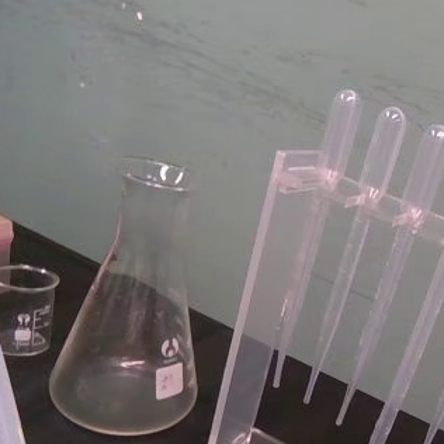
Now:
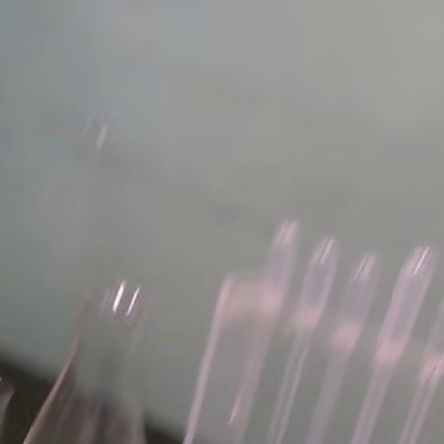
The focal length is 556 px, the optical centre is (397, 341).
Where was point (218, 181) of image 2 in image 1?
[260, 66]
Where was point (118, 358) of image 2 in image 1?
[164, 241]
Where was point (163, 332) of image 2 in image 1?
[206, 230]
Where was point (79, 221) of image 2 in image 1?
[117, 110]
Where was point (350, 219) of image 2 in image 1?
[402, 109]
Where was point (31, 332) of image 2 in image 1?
[75, 228]
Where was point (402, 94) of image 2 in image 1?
out of view
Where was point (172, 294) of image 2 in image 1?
[214, 190]
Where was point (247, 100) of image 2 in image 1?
out of view
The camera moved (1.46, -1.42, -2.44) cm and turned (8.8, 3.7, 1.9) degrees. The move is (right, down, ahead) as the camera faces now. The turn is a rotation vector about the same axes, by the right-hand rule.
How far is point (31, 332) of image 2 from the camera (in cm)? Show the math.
Match in image 1: (75, 228)
Lens distortion: too large to triangulate
Estimated depth: about 86.6 cm
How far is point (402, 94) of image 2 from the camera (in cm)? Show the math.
Match in image 1: out of view, so can't triangulate
Estimated depth: about 64.7 cm
